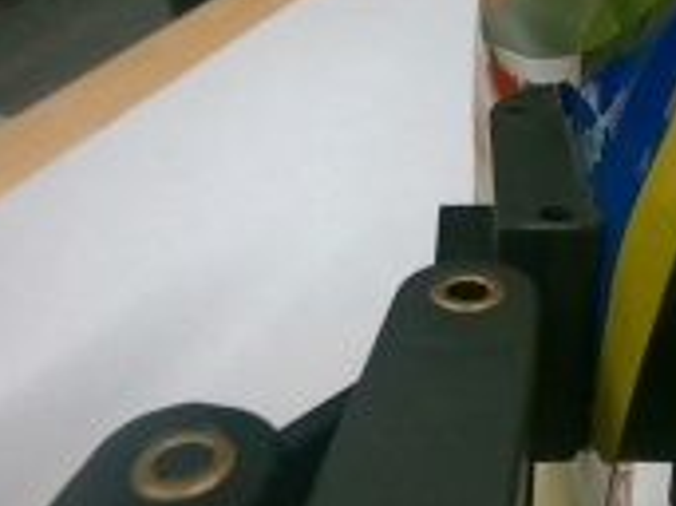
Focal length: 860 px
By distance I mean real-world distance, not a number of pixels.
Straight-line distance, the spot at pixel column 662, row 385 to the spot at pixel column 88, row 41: 236cm.
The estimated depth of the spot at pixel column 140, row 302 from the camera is 38cm.
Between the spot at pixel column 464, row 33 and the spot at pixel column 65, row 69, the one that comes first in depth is the spot at pixel column 464, row 33.
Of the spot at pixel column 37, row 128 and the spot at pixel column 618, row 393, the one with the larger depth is the spot at pixel column 37, row 128.
